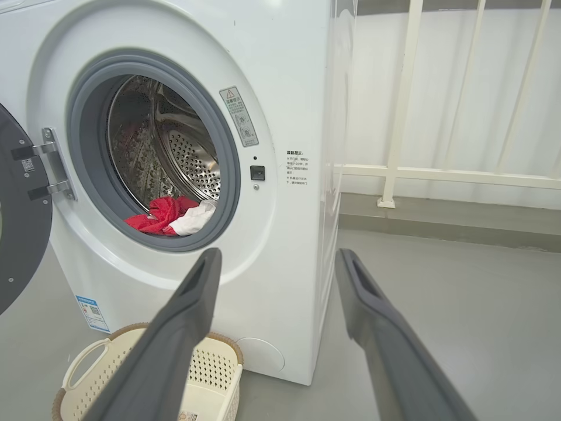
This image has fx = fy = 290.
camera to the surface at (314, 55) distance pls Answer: That's 31.4 centimeters.
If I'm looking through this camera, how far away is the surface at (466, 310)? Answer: 75.7 centimeters from the camera.
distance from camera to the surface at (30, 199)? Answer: Roughly 45.7 centimeters.
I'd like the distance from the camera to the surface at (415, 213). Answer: About 111.2 centimeters.
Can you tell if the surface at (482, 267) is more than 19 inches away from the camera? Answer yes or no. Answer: yes
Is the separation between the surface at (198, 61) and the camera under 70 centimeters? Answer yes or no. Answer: yes
